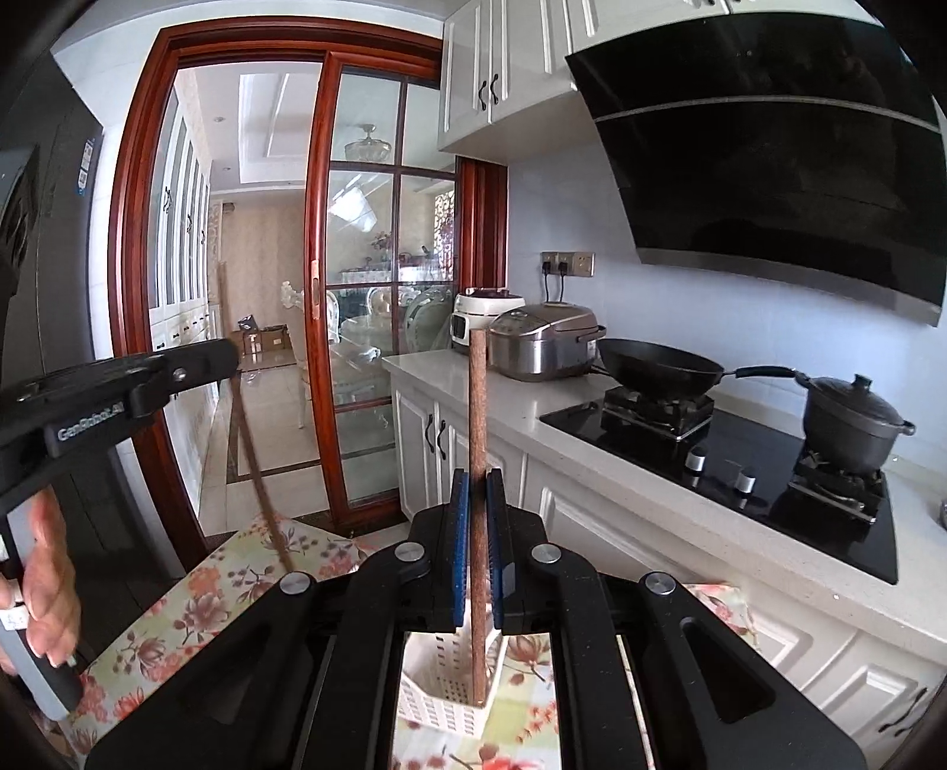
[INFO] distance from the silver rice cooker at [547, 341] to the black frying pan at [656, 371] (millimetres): 411
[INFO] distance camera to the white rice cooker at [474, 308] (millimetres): 1296
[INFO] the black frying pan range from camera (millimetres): 648
